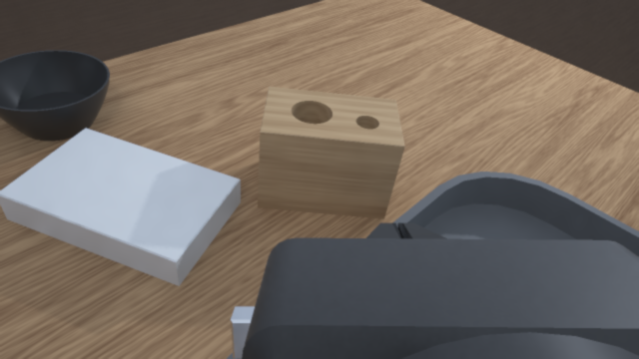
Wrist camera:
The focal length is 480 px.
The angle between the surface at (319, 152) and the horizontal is 90 deg.
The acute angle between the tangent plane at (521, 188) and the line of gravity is 0 deg.
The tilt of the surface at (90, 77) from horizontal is 66 deg.
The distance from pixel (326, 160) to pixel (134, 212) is 12 centimeters.
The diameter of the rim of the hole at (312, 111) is 3 centimeters.
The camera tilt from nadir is 49 deg.
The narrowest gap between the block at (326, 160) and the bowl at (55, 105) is 12 centimeters.
